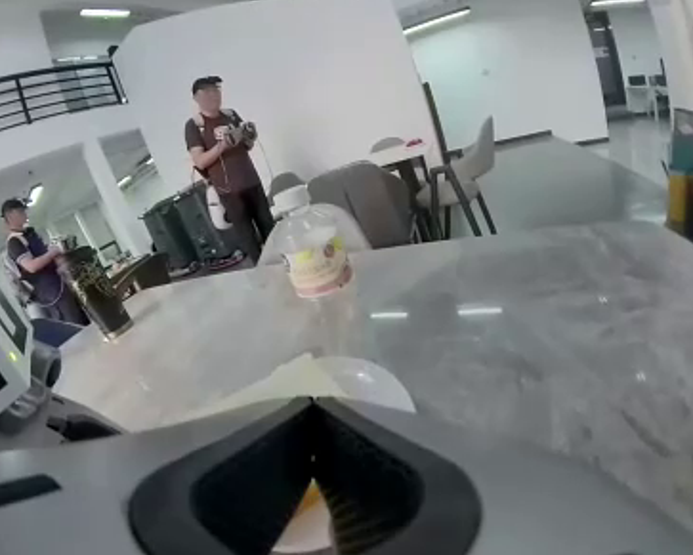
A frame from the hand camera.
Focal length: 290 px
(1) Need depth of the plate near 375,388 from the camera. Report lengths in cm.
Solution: about 21.1cm
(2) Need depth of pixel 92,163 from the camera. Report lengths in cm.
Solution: about 303.9cm
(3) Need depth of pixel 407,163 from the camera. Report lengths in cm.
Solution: about 161.5cm
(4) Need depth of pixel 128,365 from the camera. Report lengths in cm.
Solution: about 36.4cm
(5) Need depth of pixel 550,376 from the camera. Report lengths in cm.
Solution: about 17.8cm
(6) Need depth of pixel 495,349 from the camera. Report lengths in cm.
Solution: about 21.8cm
